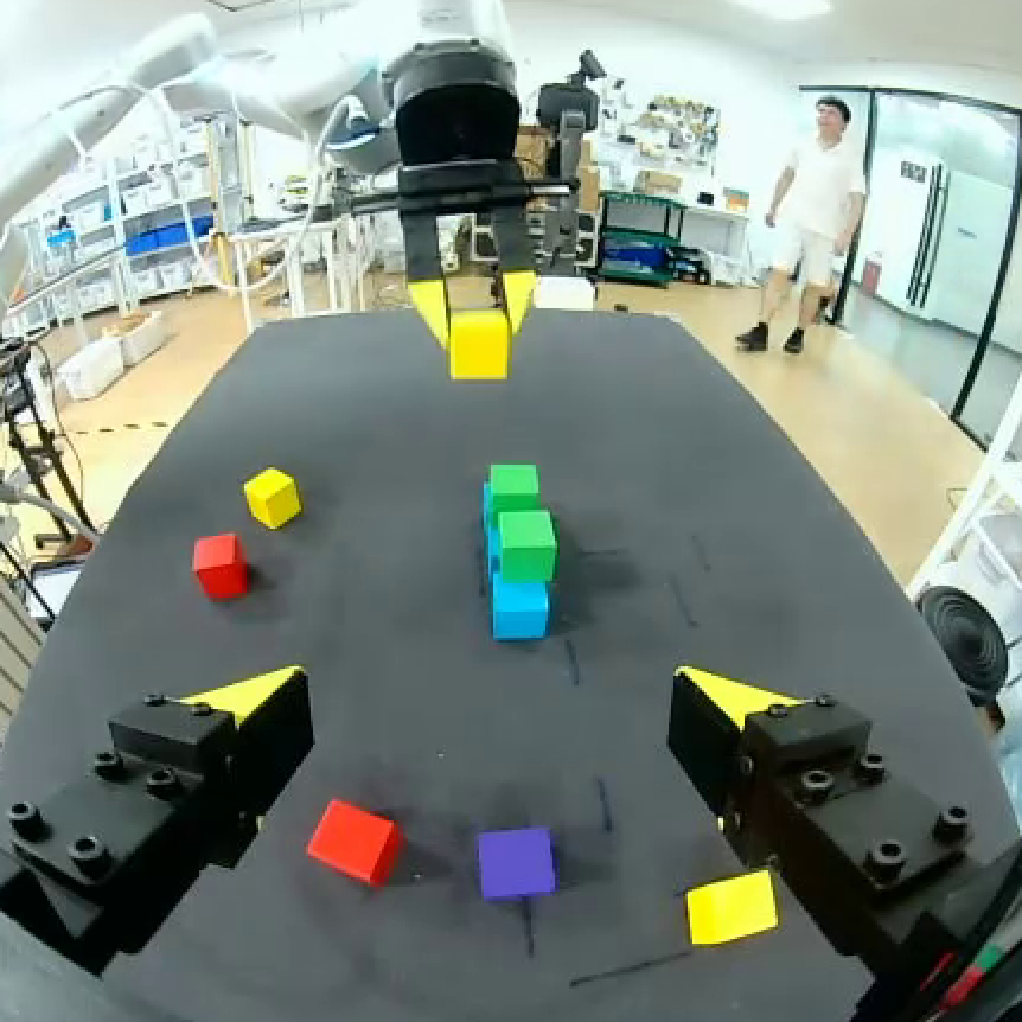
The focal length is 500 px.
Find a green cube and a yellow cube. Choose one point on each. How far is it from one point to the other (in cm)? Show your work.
Green cube: at (527, 539), depth ≈ 27.6 cm
Yellow cube: at (480, 333), depth ≈ 25.0 cm
Offset across the image ≈ 11.1 cm
Depth offset = 27.6 - 25.0 = 2.6 cm
Total distance = √(offset across the image² + depth offset²) = √(11.1² + 2.6²) = 11.4 cm
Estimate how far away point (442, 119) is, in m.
0.207
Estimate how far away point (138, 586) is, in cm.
30.0
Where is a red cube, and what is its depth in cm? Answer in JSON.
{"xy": [216, 553], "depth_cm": 29.5}
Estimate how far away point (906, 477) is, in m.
1.838
